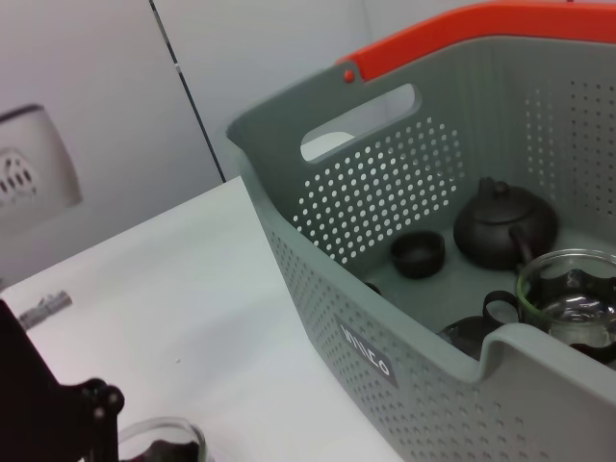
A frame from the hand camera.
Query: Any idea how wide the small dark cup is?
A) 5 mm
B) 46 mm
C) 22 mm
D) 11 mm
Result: B
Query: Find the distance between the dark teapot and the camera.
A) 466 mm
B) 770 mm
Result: A
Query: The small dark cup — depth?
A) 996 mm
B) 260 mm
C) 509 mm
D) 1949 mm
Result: C
